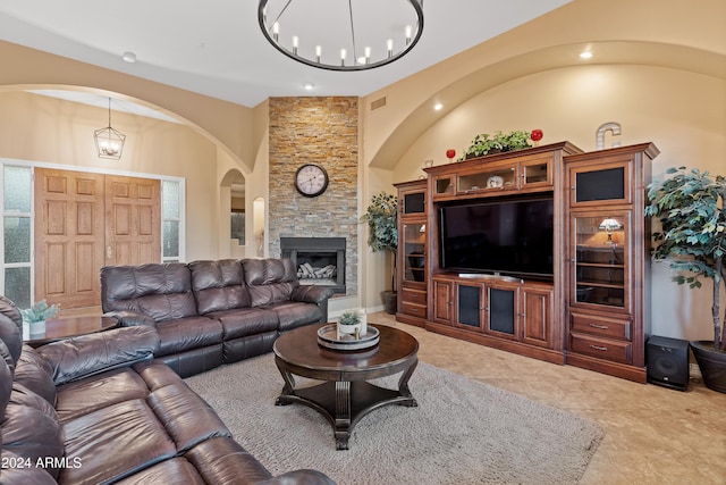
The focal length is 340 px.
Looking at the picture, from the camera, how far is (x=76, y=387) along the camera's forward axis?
1828mm

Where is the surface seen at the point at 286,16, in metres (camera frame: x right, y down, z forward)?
(-0.78, -2.29, 3.44)

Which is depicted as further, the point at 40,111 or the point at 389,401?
the point at 40,111

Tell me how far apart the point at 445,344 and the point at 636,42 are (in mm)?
3456

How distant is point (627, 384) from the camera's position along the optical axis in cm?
295

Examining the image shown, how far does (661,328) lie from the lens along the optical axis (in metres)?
3.30

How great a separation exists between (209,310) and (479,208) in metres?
3.35

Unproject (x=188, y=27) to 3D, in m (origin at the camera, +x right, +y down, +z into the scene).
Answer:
(-1.88, -2.32, 3.66)

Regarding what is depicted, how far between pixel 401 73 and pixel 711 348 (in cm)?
443

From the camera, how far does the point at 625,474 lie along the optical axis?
6.06 ft

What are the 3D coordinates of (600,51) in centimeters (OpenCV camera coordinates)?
(234, -188, 334)

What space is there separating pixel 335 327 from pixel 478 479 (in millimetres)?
1382

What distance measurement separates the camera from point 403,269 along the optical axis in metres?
5.11

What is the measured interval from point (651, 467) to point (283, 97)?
19.4ft

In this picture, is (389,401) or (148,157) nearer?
(389,401)

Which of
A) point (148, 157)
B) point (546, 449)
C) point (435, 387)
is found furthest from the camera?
point (148, 157)

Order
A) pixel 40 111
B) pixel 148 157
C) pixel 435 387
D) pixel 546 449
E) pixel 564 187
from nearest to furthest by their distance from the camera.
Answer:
pixel 546 449 → pixel 435 387 → pixel 564 187 → pixel 40 111 → pixel 148 157

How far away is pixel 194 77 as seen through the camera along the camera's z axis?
480cm

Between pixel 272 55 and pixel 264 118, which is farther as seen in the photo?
pixel 264 118

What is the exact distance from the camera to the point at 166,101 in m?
5.00

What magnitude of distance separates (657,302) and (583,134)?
189 cm

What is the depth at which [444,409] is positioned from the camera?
2492 mm

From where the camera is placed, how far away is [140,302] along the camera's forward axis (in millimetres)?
3283
